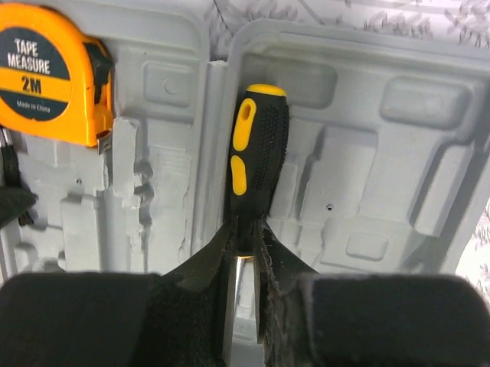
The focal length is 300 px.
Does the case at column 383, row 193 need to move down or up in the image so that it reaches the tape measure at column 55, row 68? Up
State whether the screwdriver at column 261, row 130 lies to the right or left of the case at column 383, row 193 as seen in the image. Left
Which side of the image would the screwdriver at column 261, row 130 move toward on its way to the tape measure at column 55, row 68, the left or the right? Left
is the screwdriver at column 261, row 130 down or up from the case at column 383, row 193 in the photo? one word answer Up
